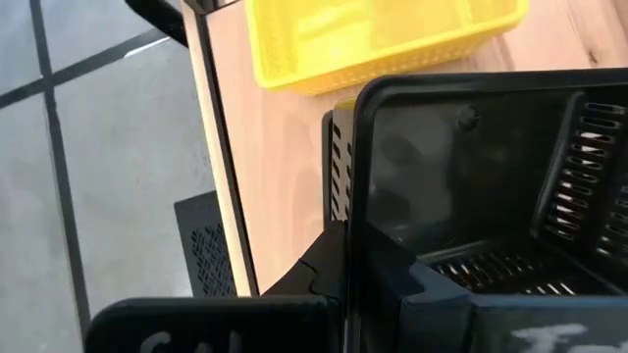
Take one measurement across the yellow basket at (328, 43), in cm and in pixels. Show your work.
Actual size ≈ 14.4 cm
Opposite edges: (251, 47), (476, 47)
Apparent size = 476 − 251 = 225 px
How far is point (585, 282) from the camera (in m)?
0.160
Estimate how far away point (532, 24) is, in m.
0.256
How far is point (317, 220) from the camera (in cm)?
25.2
